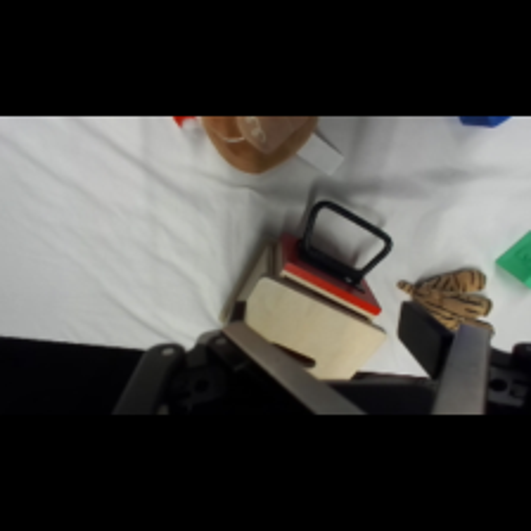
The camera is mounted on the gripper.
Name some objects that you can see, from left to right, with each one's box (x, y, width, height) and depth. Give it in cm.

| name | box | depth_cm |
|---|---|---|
| brown plush toy | [201, 116, 117, 57] | 26.0 |
| red object | [280, 235, 102, 83] | 30.8 |
| brown plush toy | [398, 270, 95, 62] | 34.4 |

